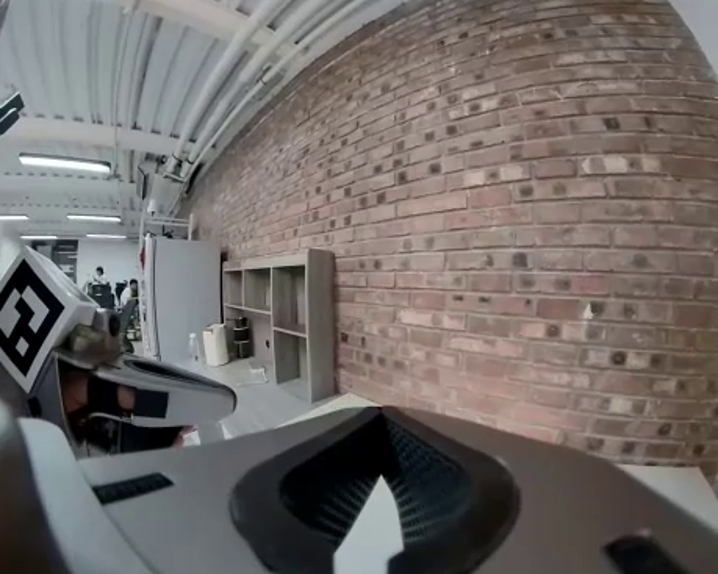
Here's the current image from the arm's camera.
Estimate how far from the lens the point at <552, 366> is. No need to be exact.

46 centimetres.

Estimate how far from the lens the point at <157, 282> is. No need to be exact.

138 centimetres.

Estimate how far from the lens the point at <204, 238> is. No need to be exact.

235 centimetres.

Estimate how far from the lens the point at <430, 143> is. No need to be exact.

67 centimetres.

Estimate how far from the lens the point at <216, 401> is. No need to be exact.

15 centimetres.

